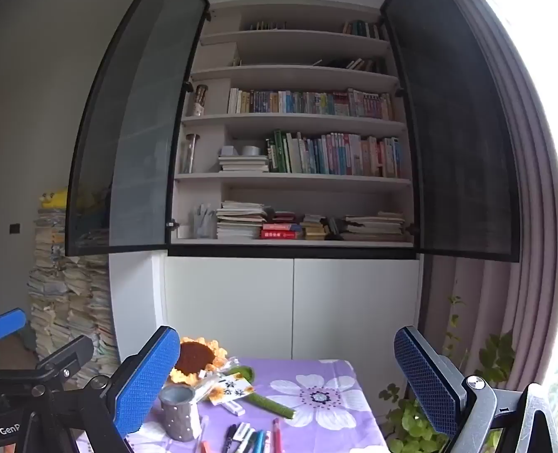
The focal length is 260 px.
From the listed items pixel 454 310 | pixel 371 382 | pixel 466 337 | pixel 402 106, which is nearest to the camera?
pixel 466 337

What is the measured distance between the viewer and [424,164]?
3.066ft

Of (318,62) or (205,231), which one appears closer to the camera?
(205,231)

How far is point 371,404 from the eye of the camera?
905 millimetres

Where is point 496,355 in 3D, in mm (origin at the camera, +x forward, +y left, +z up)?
(452, -611, -341)

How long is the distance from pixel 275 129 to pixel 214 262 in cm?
66.8

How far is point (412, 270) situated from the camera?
938 millimetres

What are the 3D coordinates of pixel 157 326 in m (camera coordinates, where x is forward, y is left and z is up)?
(0.895, 0.496, -0.390)

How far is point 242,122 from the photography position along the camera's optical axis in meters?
1.087

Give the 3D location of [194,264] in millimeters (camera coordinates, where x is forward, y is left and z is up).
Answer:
(961, 333, -143)

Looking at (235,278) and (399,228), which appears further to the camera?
(399,228)

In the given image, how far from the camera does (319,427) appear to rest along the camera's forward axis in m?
0.400

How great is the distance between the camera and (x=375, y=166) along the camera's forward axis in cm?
112.6

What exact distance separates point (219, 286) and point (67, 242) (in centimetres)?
60.1

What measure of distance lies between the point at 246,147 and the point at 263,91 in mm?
325

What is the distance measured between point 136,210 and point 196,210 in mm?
312

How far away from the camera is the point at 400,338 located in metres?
0.098

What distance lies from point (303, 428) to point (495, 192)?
77.3cm

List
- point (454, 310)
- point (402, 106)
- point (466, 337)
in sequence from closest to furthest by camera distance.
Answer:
point (466, 337) < point (454, 310) < point (402, 106)

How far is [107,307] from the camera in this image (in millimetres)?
965

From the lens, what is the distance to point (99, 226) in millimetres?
589

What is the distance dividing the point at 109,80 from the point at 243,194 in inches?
34.05
